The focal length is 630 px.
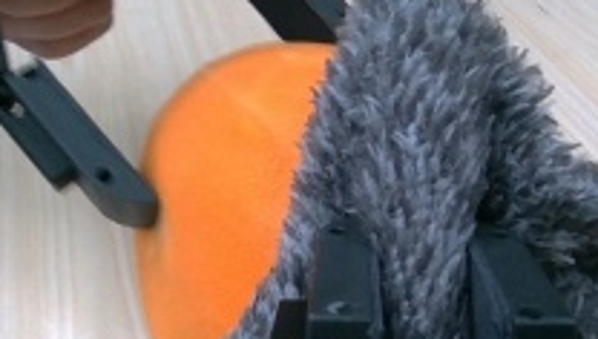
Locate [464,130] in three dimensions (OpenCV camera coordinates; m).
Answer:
(0.025, -0.006, 0.092)

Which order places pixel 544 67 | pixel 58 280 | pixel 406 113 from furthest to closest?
pixel 544 67
pixel 58 280
pixel 406 113

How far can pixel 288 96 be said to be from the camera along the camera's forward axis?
0.13 m

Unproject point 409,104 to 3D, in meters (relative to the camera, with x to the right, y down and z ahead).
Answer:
(0.017, -0.010, 0.094)

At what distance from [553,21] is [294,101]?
29.0 centimetres

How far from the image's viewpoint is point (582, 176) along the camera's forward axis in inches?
3.88

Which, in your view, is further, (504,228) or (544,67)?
(544,67)

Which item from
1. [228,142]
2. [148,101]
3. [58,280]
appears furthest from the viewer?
[148,101]

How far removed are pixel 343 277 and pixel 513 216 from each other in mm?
35

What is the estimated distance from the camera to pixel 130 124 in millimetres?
340

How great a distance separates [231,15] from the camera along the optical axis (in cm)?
41.2

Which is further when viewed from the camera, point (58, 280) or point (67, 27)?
point (58, 280)

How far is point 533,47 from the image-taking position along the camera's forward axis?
346mm

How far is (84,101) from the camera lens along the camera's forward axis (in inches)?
14.20

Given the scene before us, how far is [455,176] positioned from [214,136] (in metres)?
0.06

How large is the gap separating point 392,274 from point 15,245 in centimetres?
24.2

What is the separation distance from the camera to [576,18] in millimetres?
361

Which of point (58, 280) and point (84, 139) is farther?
point (58, 280)

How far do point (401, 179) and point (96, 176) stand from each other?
74 millimetres

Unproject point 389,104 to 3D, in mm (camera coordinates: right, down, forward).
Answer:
(14, -10, 94)

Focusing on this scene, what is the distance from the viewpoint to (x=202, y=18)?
414mm

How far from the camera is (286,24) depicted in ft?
0.60

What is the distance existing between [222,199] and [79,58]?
306mm
